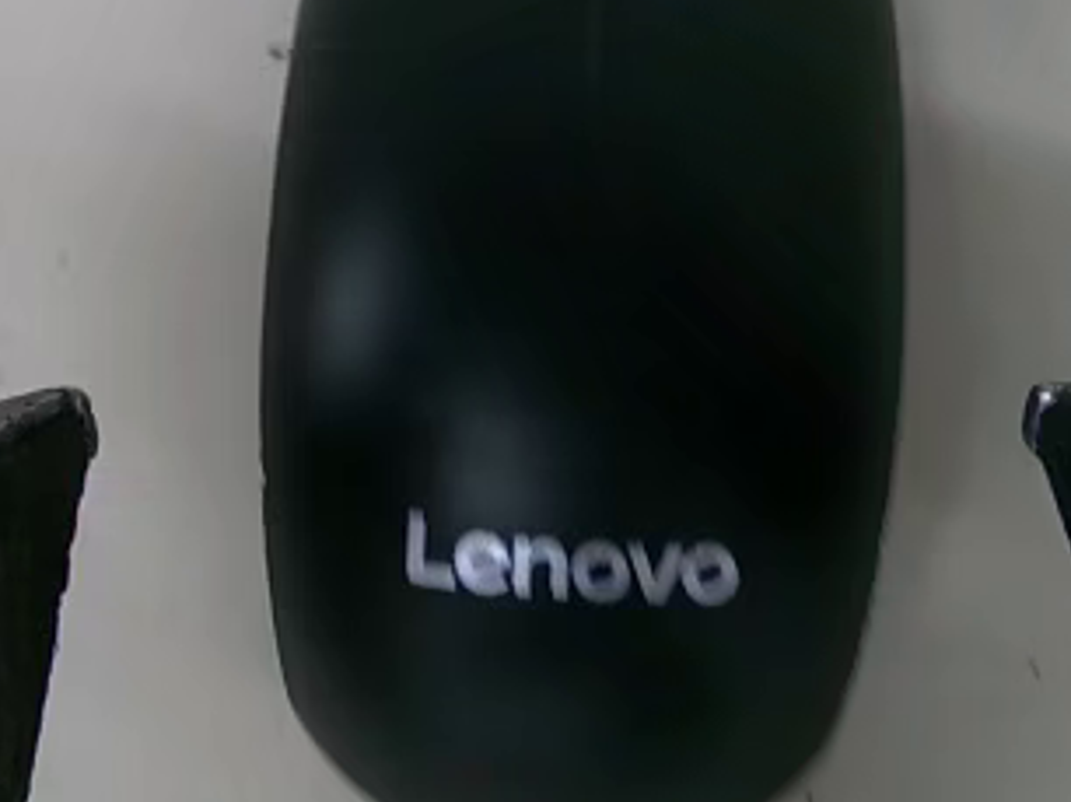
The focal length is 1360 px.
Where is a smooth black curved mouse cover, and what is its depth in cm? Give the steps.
Pixel: (586, 285)
Opposite edges: (267, 292), (901, 292)
Apparent size = 901 - 267 = 634 px
Physical size ≈ 5.6 cm
Depth = focal length * physical size / apparent size = 1360 * 5.6 / 634 = 12.0 cm
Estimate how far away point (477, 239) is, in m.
0.11
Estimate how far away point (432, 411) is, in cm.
11.0
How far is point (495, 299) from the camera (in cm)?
11.2
